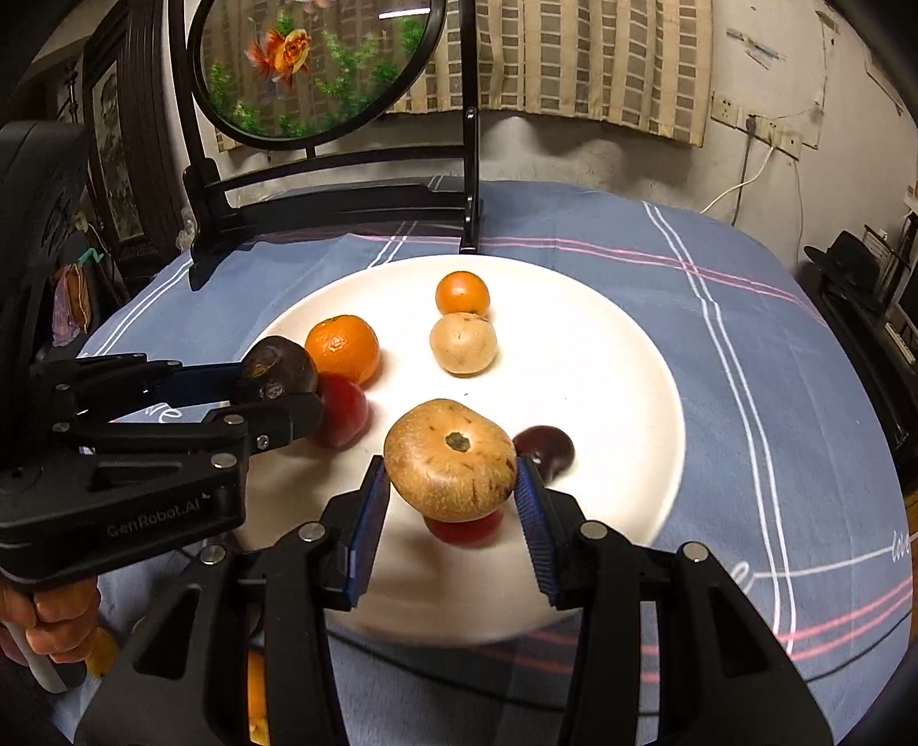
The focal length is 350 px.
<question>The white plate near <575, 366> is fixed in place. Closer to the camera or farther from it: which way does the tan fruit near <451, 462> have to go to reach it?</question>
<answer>Farther.</answer>
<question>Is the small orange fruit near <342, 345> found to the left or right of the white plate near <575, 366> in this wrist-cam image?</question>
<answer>Left.</answer>
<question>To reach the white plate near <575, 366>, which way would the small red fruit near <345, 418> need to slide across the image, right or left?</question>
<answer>Right.</answer>
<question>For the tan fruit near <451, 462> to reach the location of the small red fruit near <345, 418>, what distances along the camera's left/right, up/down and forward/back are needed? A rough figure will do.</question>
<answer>Left by 5 cm; up by 1 cm; forward by 6 cm.</answer>
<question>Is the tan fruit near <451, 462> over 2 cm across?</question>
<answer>Yep.</answer>
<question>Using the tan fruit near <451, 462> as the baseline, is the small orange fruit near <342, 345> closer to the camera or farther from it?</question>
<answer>Farther.</answer>
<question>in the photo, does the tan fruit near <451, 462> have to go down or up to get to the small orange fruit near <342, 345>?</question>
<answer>Up.</answer>
